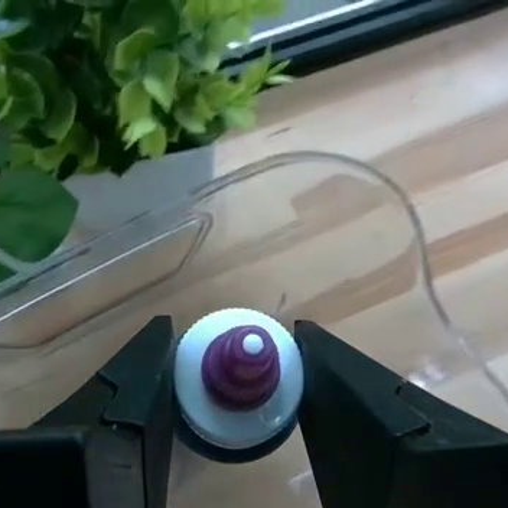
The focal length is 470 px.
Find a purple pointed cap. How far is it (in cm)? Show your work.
Position in the image: (238, 378)
Opposite edges: (224, 332), (260, 405)
Size in pixels = √((260 - 224)² + (405 - 332)²) = 81 px
Actual size ≈ 1.5 cm
Distance from the camera = focal length · actual size / size in pixels = 470 · 1.5 / 81 = 8.7 cm
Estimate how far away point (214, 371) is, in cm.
8.5
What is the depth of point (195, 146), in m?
0.177
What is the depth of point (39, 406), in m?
0.209
